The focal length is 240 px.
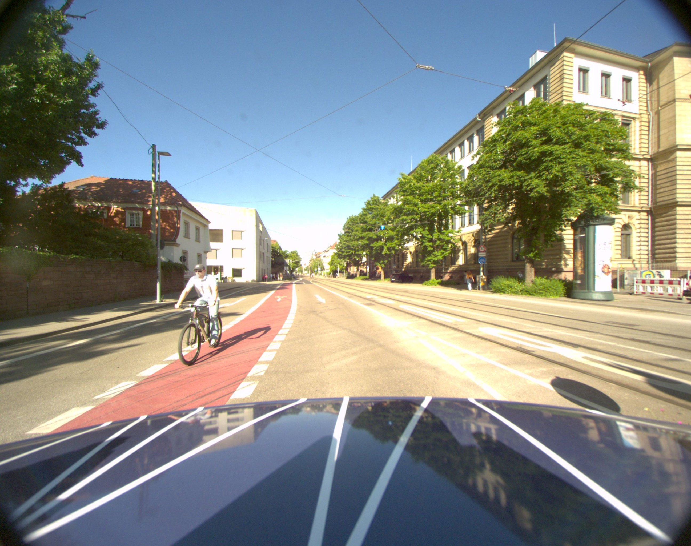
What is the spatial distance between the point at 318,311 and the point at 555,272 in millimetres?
20329

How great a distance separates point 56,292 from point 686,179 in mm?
41300

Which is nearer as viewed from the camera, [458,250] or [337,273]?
[458,250]

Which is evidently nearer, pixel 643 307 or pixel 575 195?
pixel 643 307

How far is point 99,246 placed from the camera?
14889 mm

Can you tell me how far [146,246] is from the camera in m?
15.9

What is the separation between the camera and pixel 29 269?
9053mm

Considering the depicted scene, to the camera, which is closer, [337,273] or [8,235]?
[8,235]

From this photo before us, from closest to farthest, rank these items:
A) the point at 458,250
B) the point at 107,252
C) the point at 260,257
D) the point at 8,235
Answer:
the point at 8,235 → the point at 107,252 → the point at 458,250 → the point at 260,257

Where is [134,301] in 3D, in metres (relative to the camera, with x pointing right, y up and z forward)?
(-13.04, -1.59, 14.90)

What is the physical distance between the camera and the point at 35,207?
37.9 feet

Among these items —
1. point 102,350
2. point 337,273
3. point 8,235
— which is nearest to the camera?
point 102,350

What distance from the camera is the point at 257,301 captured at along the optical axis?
14929mm

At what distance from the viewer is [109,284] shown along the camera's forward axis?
1320 centimetres

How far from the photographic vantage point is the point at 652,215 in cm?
2088

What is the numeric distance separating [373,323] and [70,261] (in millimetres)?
13768

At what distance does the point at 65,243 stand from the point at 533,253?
26.2 metres

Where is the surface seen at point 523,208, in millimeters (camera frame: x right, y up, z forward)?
(11341, 4274, 15572)

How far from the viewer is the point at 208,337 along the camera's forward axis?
16.4ft

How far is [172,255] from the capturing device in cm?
2205

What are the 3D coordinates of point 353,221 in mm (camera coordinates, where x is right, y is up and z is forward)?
(1567, 12731, 56593)

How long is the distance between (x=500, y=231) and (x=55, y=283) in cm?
3207

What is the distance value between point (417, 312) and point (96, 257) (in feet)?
54.8
